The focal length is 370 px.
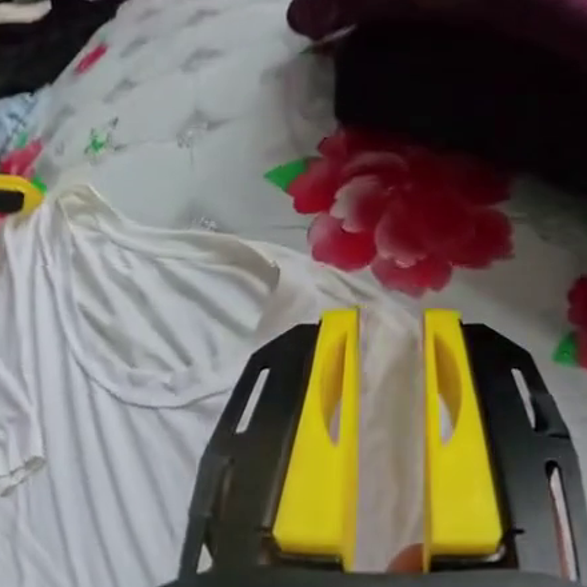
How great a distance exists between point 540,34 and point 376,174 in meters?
0.155

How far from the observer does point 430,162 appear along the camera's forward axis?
264mm

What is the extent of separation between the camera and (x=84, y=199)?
38.9cm

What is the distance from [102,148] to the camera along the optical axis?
1.425 ft

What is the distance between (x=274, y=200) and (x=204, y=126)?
0.480ft

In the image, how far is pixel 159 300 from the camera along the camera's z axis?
11.70 inches

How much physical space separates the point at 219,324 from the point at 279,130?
0.606 ft

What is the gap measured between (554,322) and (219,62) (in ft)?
1.503

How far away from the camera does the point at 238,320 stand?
0.868ft

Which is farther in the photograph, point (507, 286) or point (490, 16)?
point (507, 286)

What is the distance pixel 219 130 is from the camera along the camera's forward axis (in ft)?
1.181

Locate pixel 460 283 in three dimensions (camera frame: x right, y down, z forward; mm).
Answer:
(106, -8, 223)

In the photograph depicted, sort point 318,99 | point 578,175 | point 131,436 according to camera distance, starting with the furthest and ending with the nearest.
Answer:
point 318,99, point 131,436, point 578,175

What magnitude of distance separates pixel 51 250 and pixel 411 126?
0.381 metres

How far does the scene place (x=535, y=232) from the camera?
216mm

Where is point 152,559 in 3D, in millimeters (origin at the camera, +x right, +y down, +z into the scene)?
(-109, 183, 219)

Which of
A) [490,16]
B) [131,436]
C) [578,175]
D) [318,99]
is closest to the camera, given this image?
[490,16]

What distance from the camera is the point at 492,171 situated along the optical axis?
24.3 cm

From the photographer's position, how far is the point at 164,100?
16.74 inches

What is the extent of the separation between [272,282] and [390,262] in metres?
0.083

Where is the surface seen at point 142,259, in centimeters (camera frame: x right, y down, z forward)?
(-13.4, -3.1, 32.2)

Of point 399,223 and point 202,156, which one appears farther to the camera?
point 202,156

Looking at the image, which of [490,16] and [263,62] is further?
[263,62]
